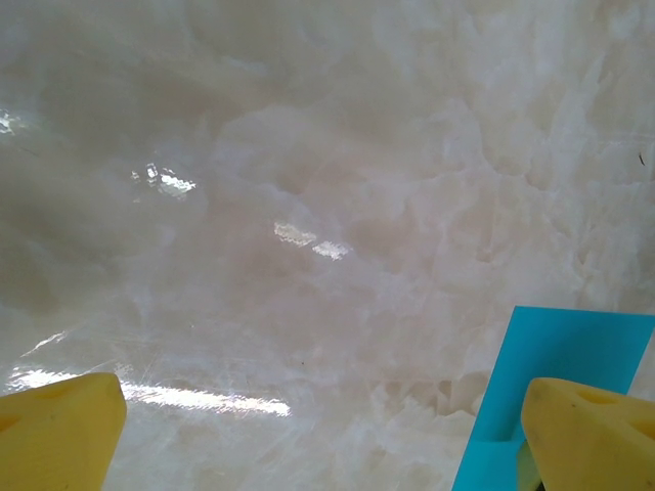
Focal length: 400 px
From the viewpoint of this photo, pixel (x=606, y=360) is 29.2 cm away.
Between pixel (x=566, y=149) and pixel (x=552, y=401), the distance is 16.4 cm.
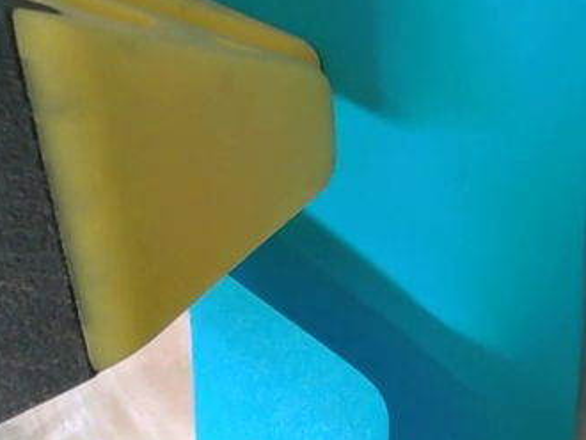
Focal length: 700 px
From the viewpoint of this photo, pixel (x=473, y=94) is 8.4 cm away.
Between pixel (x=176, y=330) and pixel (x=562, y=206), the distance is 11.1 cm.
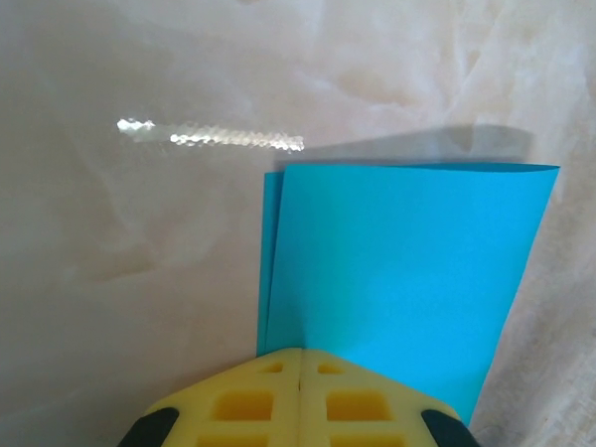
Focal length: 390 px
From the viewpoint of this photo, pixel (x=136, y=314) is 6.3 cm away.
Between pixel (x=136, y=314) and pixel (x=148, y=377), the distance is 1.3 cm.
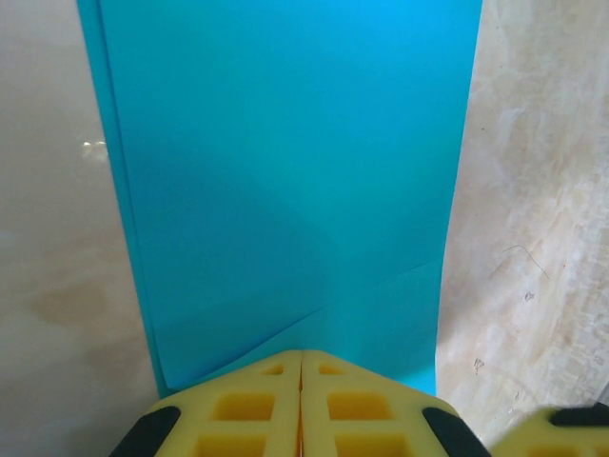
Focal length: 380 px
From the viewpoint of this photo, pixel (x=211, y=238) is 7.2 cm away.
Between pixel (x=191, y=327) and pixel (x=545, y=292), the distance is 21.8 cm.
